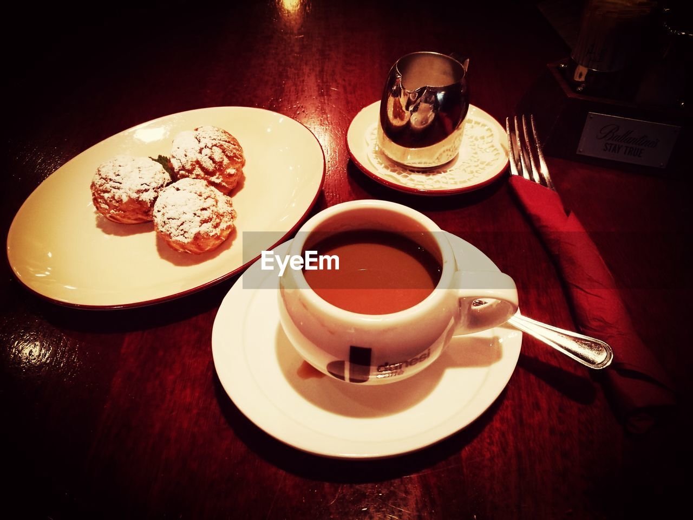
Q: Teleop here, how wide is the white saucer at 351,404 so I can set the jaws? Use m.
A: 0.138 m
Q: How long is the small white plate at 134,251? Use m.
A: 0.237 m
Q: Work out how far the silver spoon at 564,341 is from the red cloth napkin at 599,309. Use m.
A: 0.041 m
Q: To pick up the white coffee cup, how wide is it across? Use m.
A: 0.105 m
